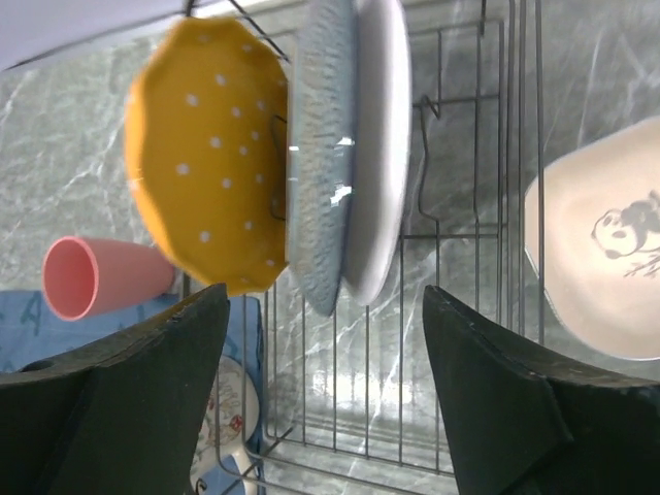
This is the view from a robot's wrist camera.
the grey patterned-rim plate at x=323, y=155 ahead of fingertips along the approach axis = 7cm.
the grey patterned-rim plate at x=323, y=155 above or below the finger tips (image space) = Above.
